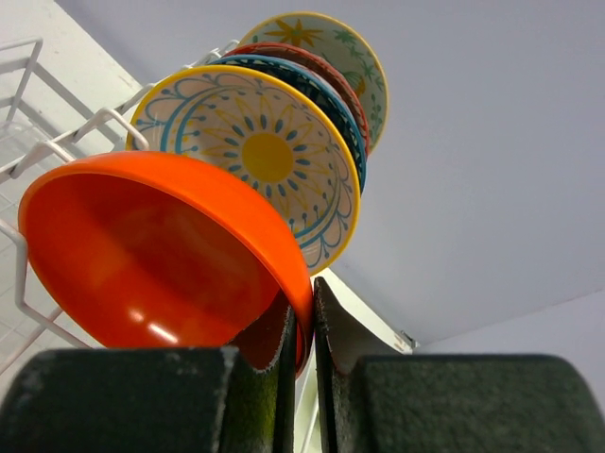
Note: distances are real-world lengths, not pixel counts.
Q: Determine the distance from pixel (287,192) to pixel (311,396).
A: Around 39.5 cm
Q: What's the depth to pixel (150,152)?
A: Around 12.0 cm
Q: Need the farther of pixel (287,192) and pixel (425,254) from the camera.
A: Pixel (425,254)
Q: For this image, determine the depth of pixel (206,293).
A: Around 18.9 cm
